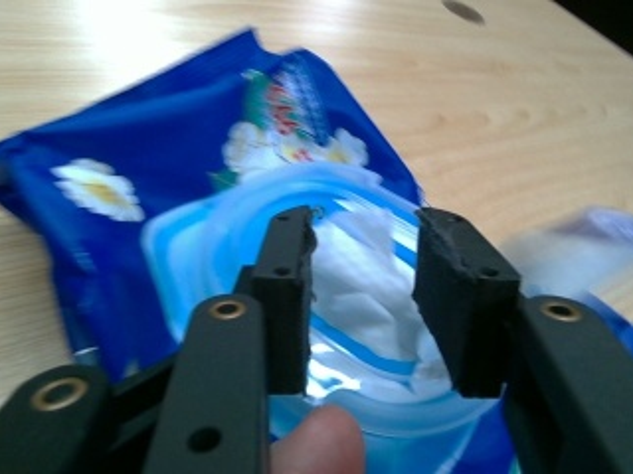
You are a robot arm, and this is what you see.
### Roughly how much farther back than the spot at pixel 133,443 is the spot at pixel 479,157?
19.4 cm

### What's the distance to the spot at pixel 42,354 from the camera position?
11.5 cm

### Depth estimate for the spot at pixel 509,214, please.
22.6 cm

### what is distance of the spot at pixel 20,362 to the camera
11.3 cm

